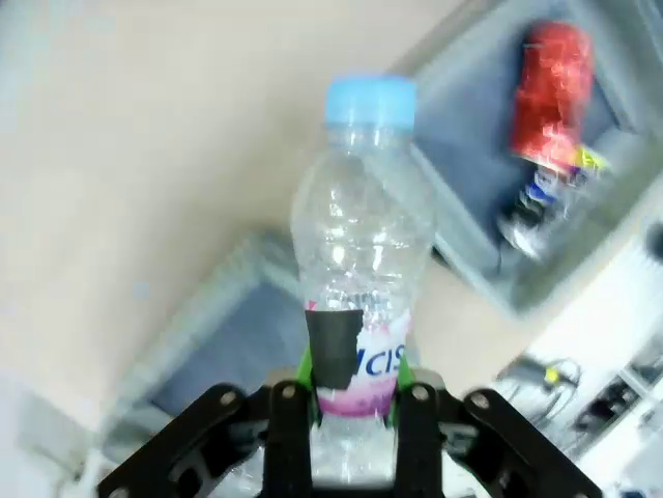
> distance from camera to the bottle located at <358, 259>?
Looks like 4.2 inches.
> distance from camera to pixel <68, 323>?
Looks like 12.7 inches.
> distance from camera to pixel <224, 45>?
Looks like 9.8 inches.
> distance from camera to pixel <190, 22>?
Looks like 9.3 inches.
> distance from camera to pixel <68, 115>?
Looks like 9.8 inches.
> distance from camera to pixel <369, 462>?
Looks like 5.0 inches.
